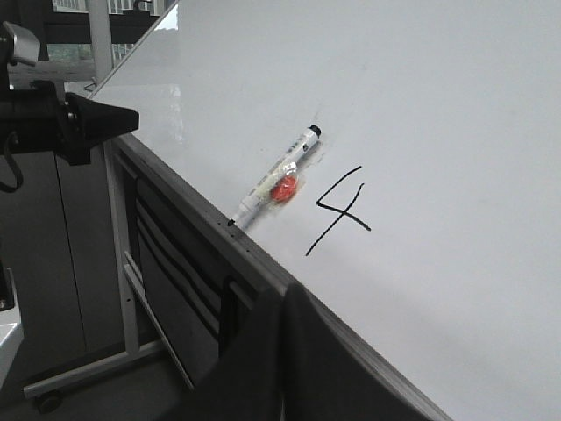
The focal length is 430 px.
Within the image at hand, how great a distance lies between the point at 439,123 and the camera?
0.362 m

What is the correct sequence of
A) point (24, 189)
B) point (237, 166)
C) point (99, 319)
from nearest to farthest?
point (237, 166) → point (24, 189) → point (99, 319)

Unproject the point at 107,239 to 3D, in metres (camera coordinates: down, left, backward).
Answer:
(0.099, 0.466, -1.138)

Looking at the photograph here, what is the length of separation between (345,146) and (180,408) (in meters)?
0.366

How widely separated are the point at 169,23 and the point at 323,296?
2.392 ft

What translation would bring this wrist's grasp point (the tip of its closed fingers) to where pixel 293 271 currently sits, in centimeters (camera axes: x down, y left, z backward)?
(2.8, -0.7, -25.0)

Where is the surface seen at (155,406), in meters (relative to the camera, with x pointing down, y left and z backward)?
(0.604, 0.378, -1.276)

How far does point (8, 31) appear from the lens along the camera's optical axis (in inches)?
15.40

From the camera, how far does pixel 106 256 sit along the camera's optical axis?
115.9 cm

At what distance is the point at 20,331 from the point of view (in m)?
0.455

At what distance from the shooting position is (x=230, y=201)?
0.469m

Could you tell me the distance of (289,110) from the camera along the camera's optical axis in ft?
1.621

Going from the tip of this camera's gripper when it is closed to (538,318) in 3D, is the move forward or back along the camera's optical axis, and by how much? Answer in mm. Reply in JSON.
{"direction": "forward", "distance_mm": 131}

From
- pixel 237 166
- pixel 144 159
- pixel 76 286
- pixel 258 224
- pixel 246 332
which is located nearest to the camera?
pixel 246 332

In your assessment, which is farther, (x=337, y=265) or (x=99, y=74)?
(x=99, y=74)

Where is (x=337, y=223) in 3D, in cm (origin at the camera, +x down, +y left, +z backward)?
(1.9, -4.6, -36.8)

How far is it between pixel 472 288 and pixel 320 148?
206 millimetres

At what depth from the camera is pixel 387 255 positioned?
324mm

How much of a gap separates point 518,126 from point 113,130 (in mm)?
394

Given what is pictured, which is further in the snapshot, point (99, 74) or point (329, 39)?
point (99, 74)

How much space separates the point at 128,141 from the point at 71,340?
32.29 inches

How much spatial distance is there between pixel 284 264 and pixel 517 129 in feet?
0.693

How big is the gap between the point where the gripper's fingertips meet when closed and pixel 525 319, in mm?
197

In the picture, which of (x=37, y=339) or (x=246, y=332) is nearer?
(x=246, y=332)

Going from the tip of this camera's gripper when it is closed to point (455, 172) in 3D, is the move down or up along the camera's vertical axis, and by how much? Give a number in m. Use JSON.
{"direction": "up", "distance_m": 0.054}

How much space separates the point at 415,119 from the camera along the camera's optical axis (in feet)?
1.244

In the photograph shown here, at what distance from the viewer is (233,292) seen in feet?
1.688
